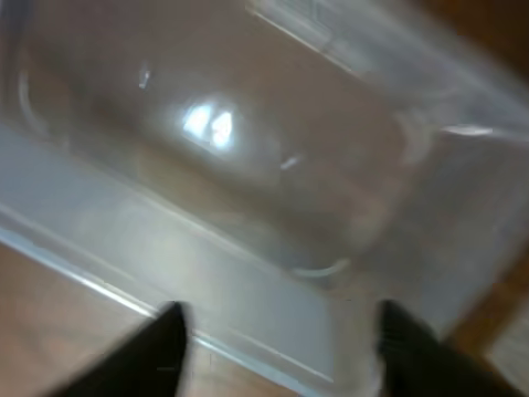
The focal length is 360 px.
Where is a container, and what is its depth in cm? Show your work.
Location: (270, 160)
Edges: (6, 21), (499, 274)
Size in the image = √((499 − 6)² + (274 − 21)²) = 554 px
True size ≈ 41.7 cm
Distance from the camera = focal length × true size ÷ size in the image = 360 × 41.7 ÷ 554 = 27.1 cm
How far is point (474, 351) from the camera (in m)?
0.307
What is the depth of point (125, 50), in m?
0.253
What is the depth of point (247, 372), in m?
0.322
